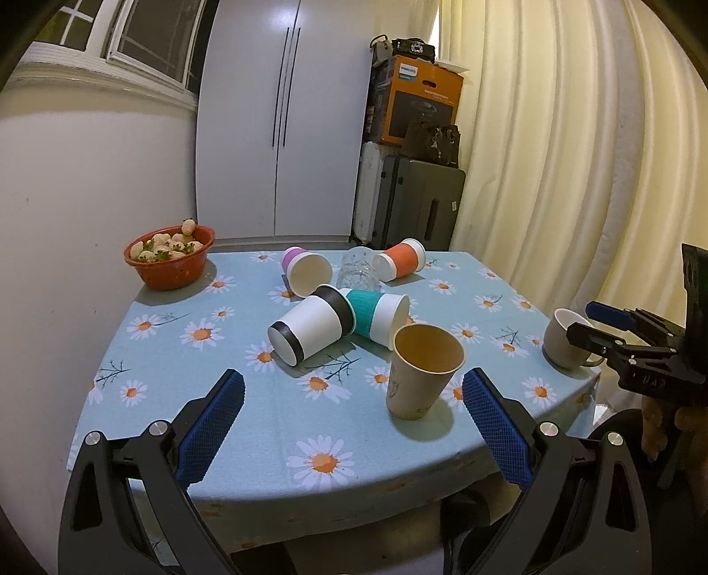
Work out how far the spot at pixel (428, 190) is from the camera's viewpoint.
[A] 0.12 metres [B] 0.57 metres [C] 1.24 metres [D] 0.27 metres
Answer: [C]
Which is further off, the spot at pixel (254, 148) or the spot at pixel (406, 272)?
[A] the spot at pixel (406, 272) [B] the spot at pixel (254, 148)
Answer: [B]
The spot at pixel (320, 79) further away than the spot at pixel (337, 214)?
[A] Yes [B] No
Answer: [B]
